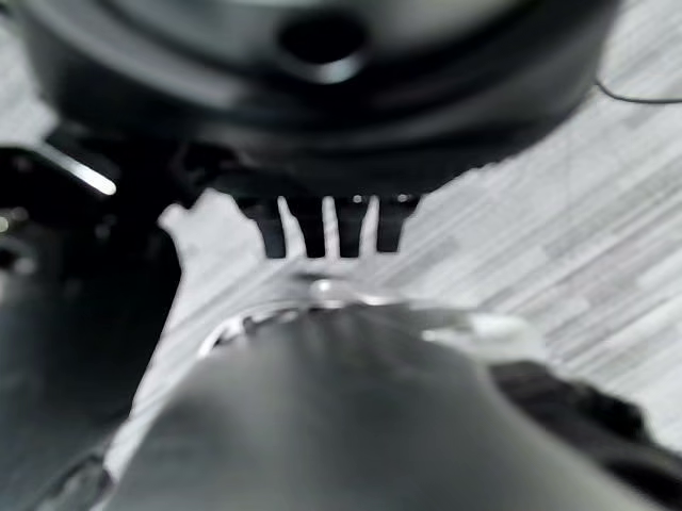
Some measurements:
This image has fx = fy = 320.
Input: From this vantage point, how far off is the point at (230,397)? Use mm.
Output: 90 mm
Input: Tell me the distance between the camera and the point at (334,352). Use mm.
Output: 108 mm
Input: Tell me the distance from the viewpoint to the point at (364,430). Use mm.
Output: 73 mm
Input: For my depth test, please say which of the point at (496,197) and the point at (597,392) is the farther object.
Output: the point at (496,197)
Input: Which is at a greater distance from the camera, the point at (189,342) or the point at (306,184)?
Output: the point at (189,342)
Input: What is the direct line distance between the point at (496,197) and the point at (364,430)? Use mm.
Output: 745 mm
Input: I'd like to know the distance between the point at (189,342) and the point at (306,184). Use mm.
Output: 782 mm
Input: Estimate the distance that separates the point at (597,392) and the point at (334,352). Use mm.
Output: 75 mm
